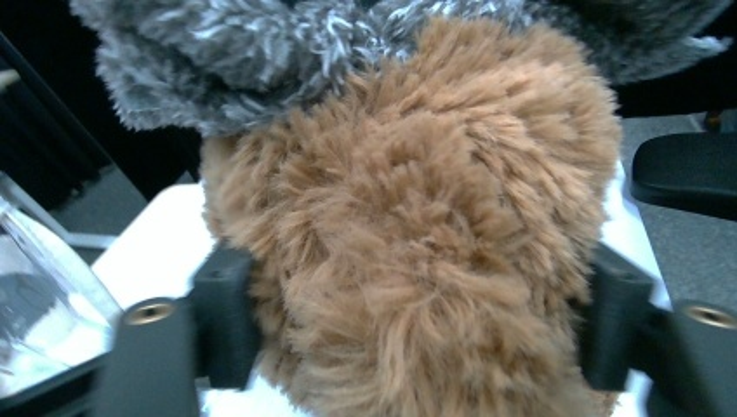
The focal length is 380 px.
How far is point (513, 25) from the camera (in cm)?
9.0
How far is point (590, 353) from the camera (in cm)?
7.9
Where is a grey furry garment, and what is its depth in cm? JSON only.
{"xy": [211, 65], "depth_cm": 7.9}
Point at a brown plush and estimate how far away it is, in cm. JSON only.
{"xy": [407, 202], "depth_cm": 7.6}
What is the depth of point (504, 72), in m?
0.082
